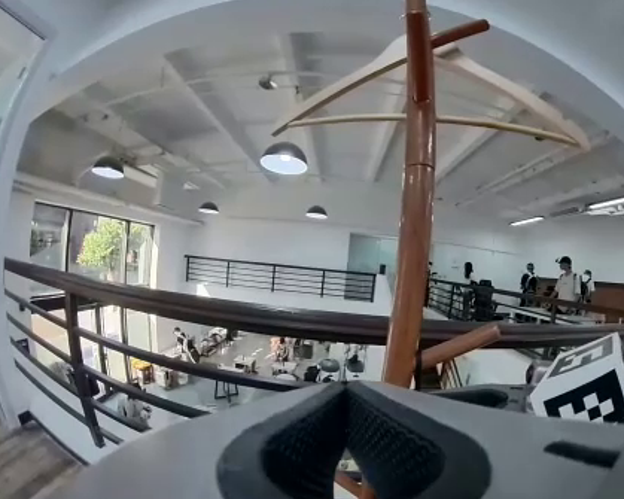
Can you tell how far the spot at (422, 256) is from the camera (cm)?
The spot at (422, 256) is at a depth of 20.0cm.
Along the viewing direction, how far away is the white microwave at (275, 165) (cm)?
There isn't a white microwave in this view.
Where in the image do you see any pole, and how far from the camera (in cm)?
(414, 191), 20.7cm
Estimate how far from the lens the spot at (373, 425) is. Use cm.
The z-distance from the camera to the spot at (373, 425) is 7.3cm.
